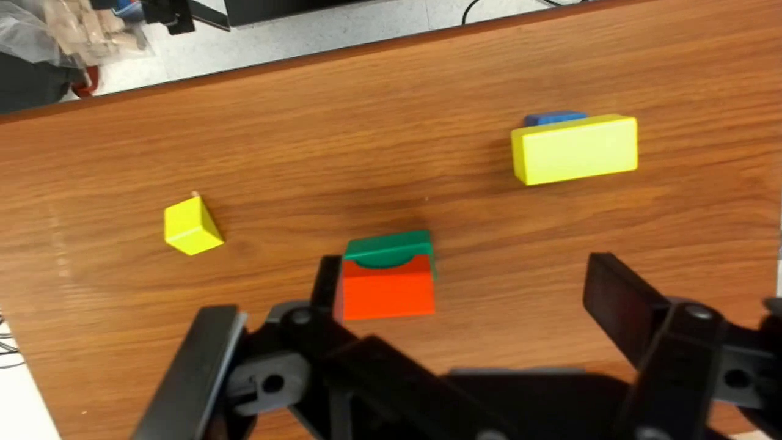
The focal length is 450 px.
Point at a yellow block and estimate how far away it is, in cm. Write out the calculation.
Pixel: (584, 147)
Endpoints: (571, 121), (580, 177)
Apparent span = √((580 - 571)² + (177 - 121)²) = 57 px
Real span ≈ 3.2 cm
Depth = focal length · real span / apparent span = 450 · 3.2 / 57 = 25.3 cm
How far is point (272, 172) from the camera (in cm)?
32.1
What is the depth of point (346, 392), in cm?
9.1
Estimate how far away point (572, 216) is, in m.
0.32
